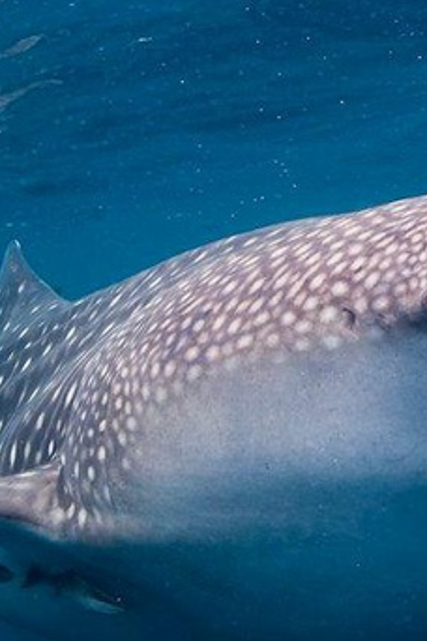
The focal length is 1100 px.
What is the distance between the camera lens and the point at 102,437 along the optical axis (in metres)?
3.69

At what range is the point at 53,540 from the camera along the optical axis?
3908 millimetres

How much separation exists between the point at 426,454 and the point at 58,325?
3425mm

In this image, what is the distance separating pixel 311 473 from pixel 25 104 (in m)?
20.4

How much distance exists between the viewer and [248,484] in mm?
3001

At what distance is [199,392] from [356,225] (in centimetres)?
67

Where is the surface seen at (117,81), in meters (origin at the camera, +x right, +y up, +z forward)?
(-1.72, 4.25, 20.82)

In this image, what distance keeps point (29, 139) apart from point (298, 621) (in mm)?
23142

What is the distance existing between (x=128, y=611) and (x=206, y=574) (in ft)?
2.83

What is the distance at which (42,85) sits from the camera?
20.9 m

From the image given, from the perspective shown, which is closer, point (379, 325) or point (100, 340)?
point (379, 325)

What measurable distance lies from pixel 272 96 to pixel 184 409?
2064 cm

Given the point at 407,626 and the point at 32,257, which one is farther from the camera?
the point at 32,257

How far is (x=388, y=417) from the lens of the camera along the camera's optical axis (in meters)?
2.59

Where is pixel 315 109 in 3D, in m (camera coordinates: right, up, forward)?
(2.26, 4.56, 24.94)

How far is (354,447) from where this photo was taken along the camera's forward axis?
8.82 feet

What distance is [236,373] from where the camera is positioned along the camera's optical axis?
9.97 ft

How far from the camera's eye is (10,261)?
739 cm

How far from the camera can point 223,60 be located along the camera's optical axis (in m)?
20.2

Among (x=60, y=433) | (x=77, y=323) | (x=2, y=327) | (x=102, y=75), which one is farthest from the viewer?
(x=102, y=75)

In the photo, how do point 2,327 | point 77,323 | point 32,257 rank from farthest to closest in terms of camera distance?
point 32,257
point 2,327
point 77,323

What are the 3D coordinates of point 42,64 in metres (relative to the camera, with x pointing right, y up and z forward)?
(-2.88, 4.26, 19.61)

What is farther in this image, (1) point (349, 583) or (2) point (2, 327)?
(2) point (2, 327)
